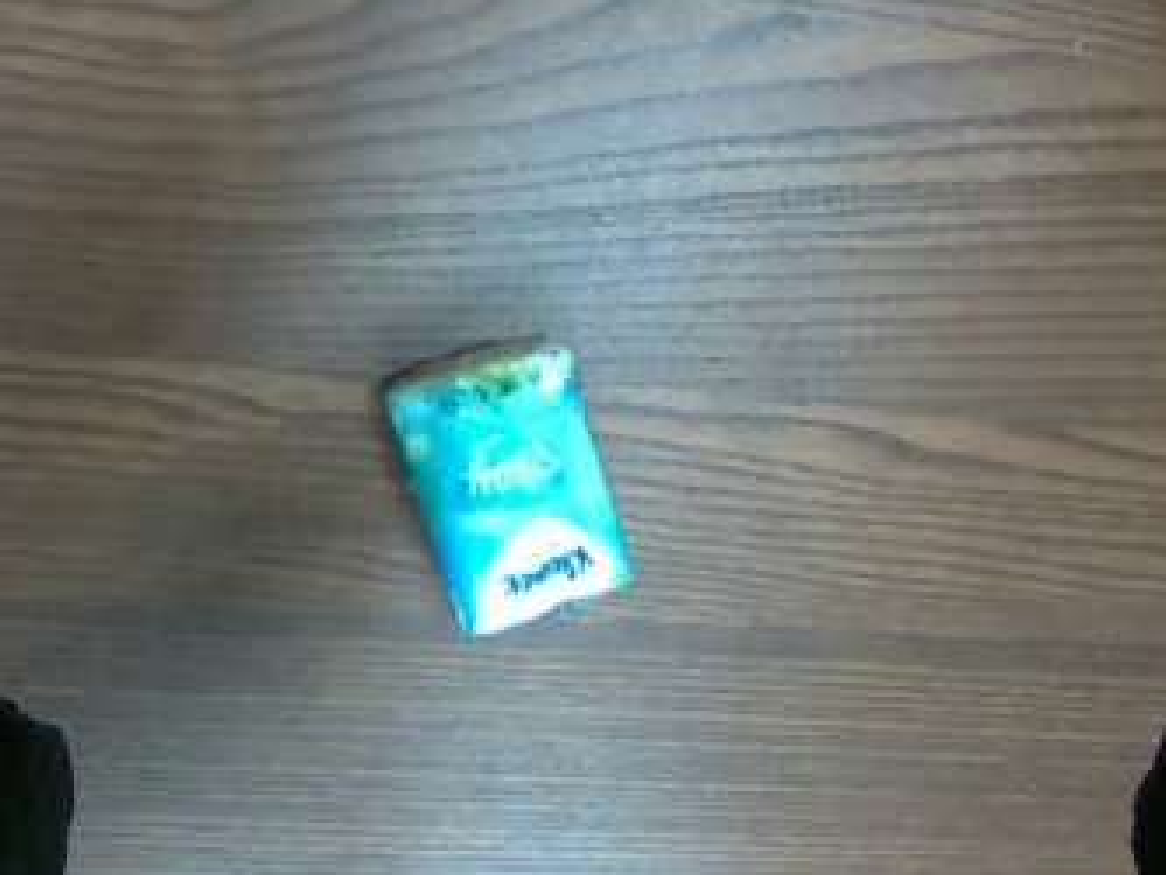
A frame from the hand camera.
At full length, the teal packet measures close to 8 centimeters.
The true width of the teal packet is 5 centimeters.
